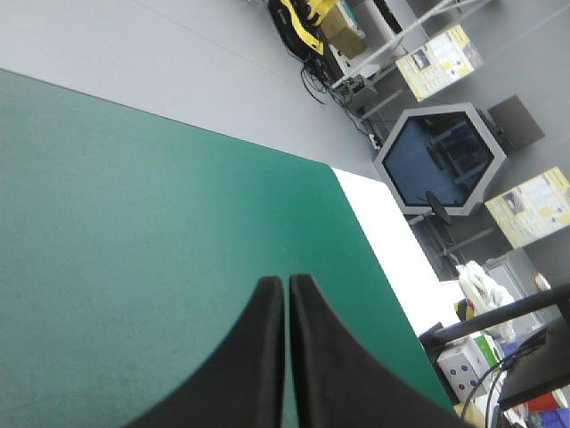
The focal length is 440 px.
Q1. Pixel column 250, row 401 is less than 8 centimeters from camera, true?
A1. Yes

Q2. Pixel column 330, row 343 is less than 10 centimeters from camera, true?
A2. Yes

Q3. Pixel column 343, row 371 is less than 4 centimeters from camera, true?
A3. No

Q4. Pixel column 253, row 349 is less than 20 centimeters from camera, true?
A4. Yes

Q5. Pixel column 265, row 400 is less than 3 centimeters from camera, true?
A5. No

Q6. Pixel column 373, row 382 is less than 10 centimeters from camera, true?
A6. Yes

